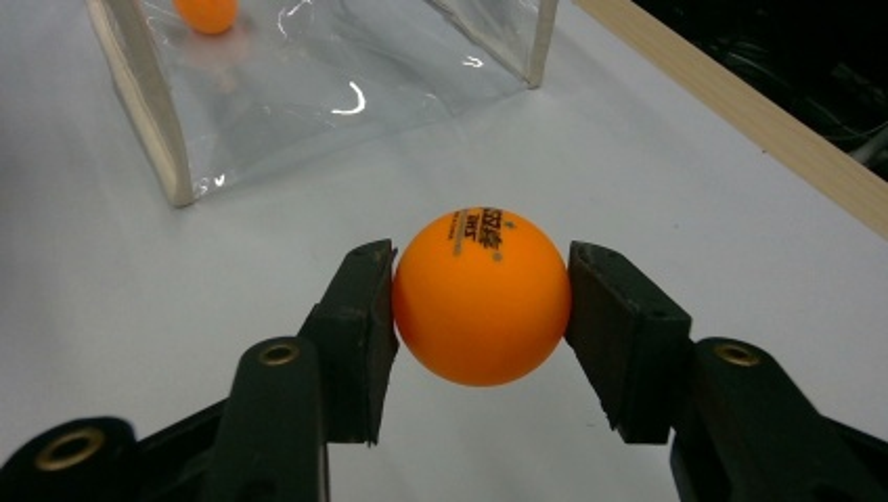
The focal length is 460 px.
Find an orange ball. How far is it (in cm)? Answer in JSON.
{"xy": [482, 283], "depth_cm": 7.7}
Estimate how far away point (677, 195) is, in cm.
27.5
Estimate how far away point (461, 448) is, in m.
0.18
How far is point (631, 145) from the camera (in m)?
0.30
